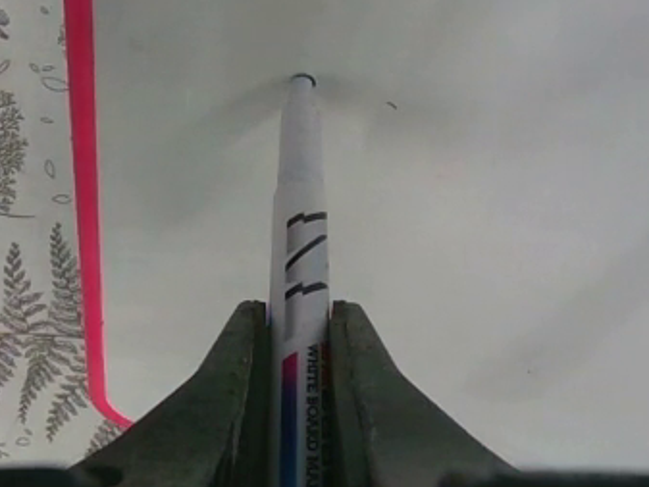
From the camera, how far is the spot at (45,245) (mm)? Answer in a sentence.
As far as I can tell, the spot at (45,245) is 316 mm from the camera.
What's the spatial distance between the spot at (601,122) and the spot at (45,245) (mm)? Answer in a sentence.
The estimated distance from the spot at (45,245) to the spot at (601,122) is 219 mm.
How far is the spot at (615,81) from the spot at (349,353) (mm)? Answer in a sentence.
From the spot at (615,81) to the spot at (349,353) it is 88 mm.
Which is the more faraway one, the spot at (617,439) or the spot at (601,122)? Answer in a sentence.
Comparing the spot at (617,439) with the spot at (601,122), the object at greater depth is the spot at (617,439).
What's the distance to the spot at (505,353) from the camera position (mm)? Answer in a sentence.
Looking through the camera, the spot at (505,353) is about 246 mm away.
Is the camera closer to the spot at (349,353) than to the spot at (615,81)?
Yep.
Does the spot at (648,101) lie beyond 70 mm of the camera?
Yep.
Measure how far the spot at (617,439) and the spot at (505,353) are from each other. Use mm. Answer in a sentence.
Measured point to point, the spot at (617,439) and the spot at (505,353) are 65 mm apart.
